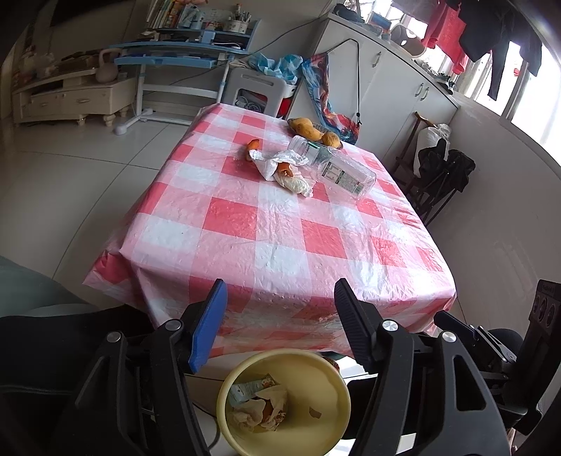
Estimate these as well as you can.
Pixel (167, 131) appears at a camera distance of 113 cm.
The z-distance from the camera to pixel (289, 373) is 39 cm.
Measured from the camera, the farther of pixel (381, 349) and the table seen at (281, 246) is the table seen at (281, 246).
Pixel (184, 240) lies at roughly 19 cm from the camera.
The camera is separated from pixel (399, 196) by 45 cm.
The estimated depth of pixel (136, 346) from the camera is 6 cm.
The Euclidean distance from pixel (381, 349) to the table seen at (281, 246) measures 17 cm.
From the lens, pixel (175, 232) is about 19 cm away.
